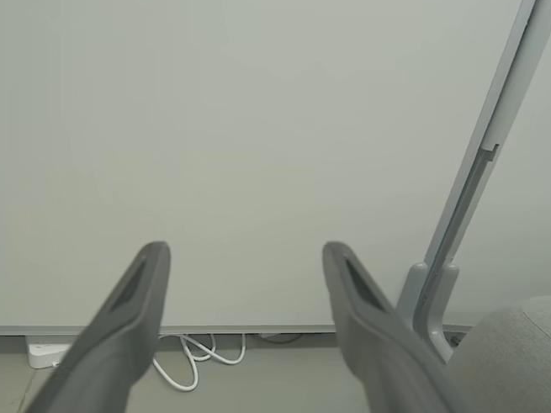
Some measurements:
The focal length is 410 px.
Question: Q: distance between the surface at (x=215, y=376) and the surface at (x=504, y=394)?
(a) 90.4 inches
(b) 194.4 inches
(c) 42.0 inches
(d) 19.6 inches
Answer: d

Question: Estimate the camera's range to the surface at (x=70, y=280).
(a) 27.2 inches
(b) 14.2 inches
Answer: a

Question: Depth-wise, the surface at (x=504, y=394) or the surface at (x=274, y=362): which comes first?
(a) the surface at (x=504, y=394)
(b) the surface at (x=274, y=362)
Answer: a

